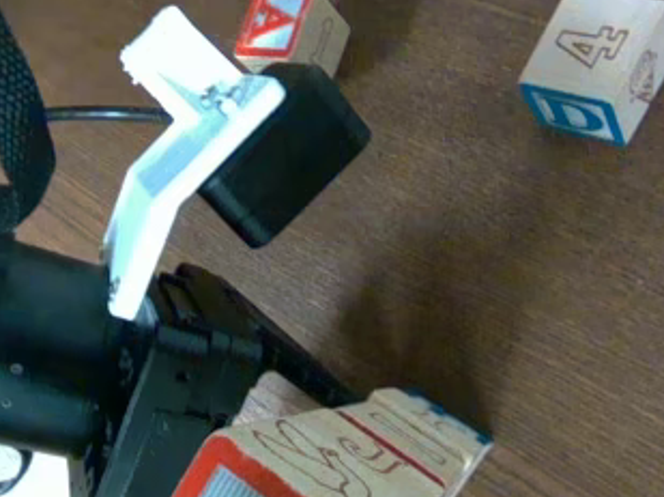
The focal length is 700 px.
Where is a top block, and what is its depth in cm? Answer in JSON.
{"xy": [602, 61], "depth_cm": 19.7}
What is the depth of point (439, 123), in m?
0.26
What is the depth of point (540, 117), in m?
0.23
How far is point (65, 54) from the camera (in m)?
0.41
